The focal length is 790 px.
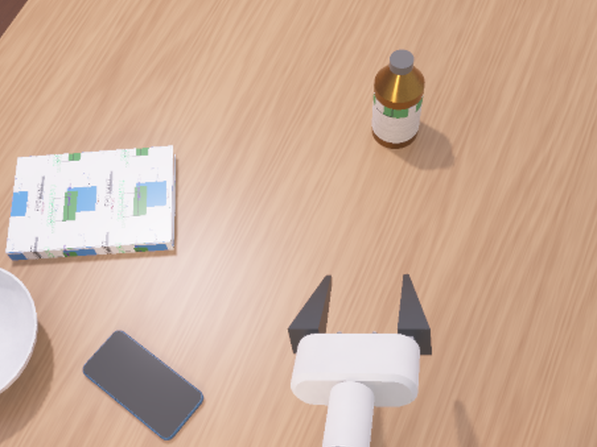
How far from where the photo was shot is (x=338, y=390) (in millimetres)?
711

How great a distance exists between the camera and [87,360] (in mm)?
980

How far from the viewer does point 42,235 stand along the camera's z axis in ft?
3.453

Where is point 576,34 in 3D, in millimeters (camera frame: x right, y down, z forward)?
(406, -276, 1197)

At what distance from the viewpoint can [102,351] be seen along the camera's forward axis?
0.983 m

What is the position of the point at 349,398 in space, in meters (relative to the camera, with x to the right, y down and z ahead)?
(0.045, 0.156, 0.699)

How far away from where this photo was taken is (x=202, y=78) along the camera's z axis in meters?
1.195

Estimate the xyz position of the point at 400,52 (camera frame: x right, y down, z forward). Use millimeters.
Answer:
(127, -213, 1007)

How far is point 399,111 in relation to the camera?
104.1 centimetres

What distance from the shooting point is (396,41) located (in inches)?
47.60

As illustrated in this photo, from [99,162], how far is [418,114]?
441 mm

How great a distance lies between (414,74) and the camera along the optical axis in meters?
1.018

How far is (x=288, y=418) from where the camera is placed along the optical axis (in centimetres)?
93.9
